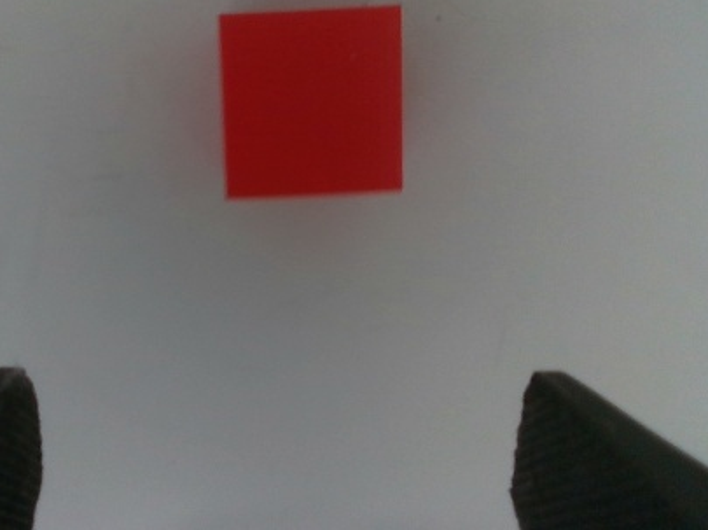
Question: What's the minimum gripper opening that fits around the red cube?
A) 9.2 inches
B) 0.9 inches
C) 4.2 inches
D) 1.9 inches
Answer: D

Question: How far is the red cube from me, looking through this camera?
A) 4.3 inches
B) 8.2 inches
C) 15.6 inches
D) 2.3 inches
Answer: B

